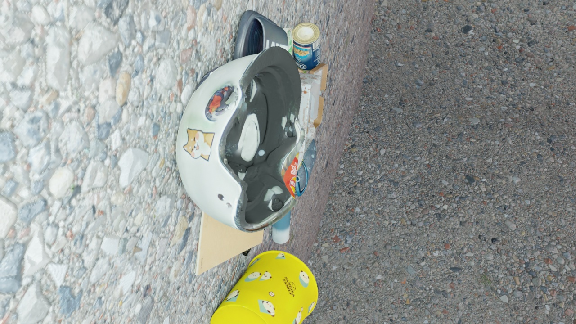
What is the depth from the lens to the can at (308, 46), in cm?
110.5
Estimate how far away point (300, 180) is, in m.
1.311
